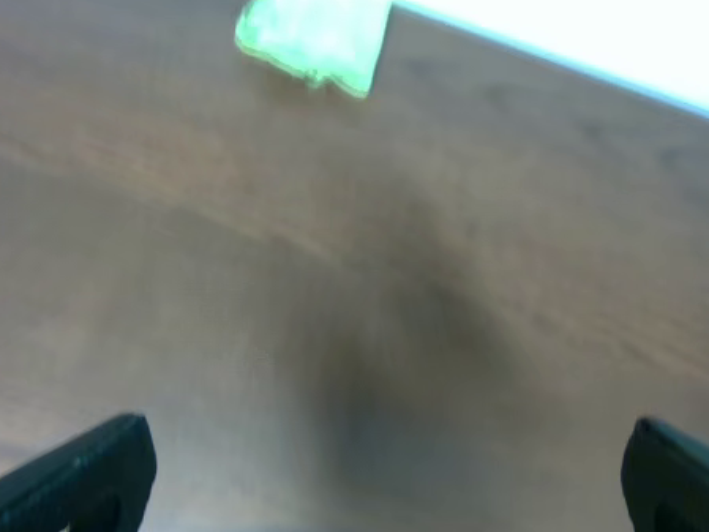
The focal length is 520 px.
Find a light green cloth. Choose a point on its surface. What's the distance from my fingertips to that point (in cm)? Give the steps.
Where the fingertips would meet: pixel (379, 443), depth: about 9.5 cm
Light green cloth: pixel (311, 24), depth: about 47.8 cm
Ahead = object depth - fingertip depth = 47.8 - 9.5 = 38.3 cm
Right of the fingertips: about -6.7 cm
Down from the fingertips: about -25.6 cm
Straight-line distance = sqrt(ahead^2 + right^2 + down^2) = sqrt(38.3^2 + (-6.7)^2 + (-25.6)^2) = 46.6 cm
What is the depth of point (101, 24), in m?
0.477
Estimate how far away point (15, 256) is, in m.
0.355
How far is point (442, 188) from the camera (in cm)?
46.7
